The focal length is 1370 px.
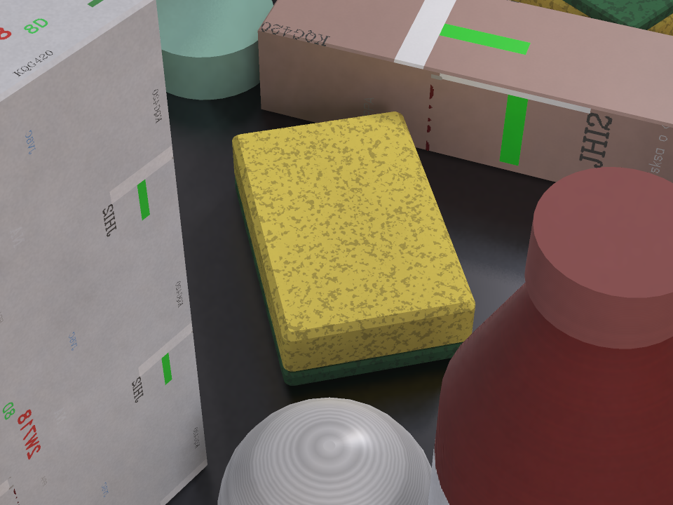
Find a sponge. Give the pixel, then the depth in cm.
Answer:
(350, 248), 41.8 cm

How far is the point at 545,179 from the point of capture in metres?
0.474

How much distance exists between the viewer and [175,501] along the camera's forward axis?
38.6 cm

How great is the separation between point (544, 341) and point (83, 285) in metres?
0.111

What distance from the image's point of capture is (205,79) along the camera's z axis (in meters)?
0.493

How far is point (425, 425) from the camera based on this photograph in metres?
0.404

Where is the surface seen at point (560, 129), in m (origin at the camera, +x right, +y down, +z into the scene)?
(0.074, -0.041, 0.455)

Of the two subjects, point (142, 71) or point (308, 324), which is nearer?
point (142, 71)

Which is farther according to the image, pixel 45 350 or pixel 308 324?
pixel 308 324

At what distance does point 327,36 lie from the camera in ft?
1.532

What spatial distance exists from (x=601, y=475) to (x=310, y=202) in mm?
205

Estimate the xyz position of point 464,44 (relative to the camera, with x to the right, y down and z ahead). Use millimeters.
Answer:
(43, -70, 464)

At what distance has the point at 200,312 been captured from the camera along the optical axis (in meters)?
0.432

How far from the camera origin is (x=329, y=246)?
41.9 cm

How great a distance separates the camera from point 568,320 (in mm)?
228

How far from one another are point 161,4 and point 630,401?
315mm

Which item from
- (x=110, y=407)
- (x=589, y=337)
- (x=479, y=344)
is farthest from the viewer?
(x=110, y=407)
